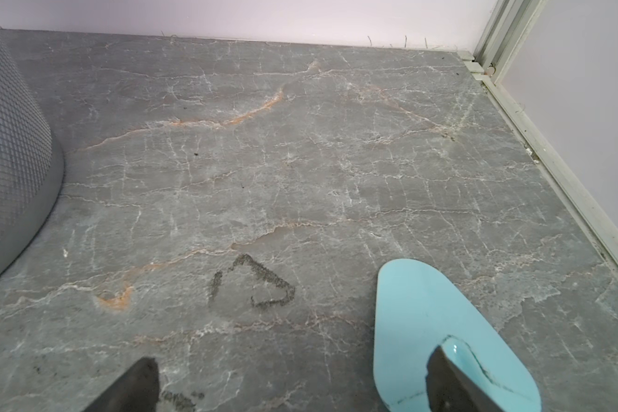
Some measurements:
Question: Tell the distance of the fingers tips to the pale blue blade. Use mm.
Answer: 96

